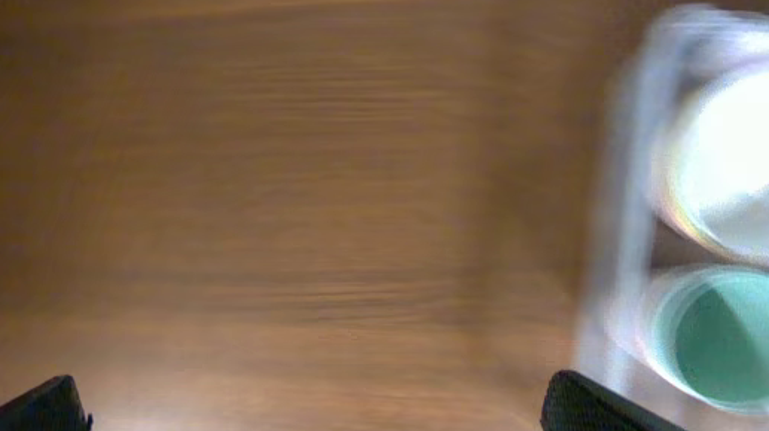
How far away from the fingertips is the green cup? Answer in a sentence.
That's about 31 cm.
